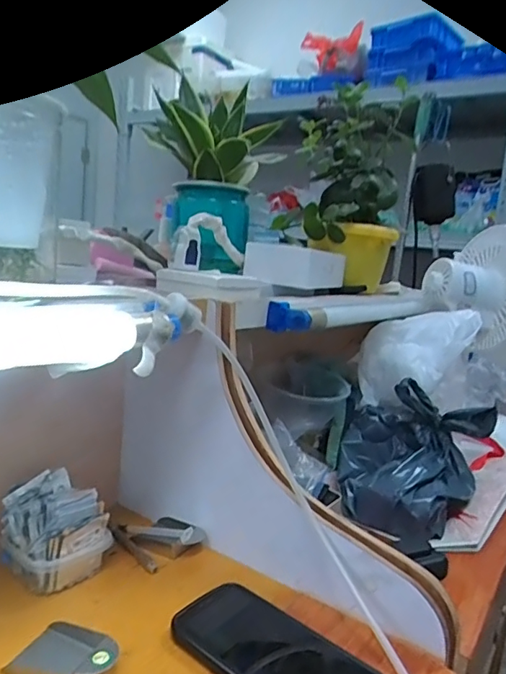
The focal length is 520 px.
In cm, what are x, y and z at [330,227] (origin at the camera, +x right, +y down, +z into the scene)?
(11.8, -16.7, 79.1)

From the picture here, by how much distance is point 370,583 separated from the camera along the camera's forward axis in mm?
436

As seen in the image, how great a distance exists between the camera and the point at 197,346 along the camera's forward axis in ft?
1.715

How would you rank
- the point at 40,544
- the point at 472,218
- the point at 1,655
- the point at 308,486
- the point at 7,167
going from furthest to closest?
1. the point at 472,218
2. the point at 308,486
3. the point at 40,544
4. the point at 1,655
5. the point at 7,167

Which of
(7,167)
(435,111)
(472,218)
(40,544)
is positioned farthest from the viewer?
(472,218)

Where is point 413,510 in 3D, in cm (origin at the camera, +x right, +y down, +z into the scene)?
(17.8, 19.4, 57.8)

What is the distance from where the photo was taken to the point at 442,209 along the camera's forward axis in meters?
1.136

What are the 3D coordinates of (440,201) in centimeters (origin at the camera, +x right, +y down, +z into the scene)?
(41.2, -29.9, 114.4)

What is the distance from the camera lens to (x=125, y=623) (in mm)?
422

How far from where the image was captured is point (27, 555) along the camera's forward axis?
44.0cm

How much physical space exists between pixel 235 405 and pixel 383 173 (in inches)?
19.88

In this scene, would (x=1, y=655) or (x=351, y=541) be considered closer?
(x=1, y=655)

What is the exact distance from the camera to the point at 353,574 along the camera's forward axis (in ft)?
1.457

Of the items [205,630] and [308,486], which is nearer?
[205,630]

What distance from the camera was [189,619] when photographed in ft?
1.338

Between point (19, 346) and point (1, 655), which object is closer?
point (19, 346)

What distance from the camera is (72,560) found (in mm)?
452

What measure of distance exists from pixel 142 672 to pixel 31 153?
1.208 feet

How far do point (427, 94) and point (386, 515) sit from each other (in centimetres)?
86.7

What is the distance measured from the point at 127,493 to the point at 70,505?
149mm

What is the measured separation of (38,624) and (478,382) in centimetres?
90.7

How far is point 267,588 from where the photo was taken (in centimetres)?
46.8

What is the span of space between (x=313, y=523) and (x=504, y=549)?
30.1 cm
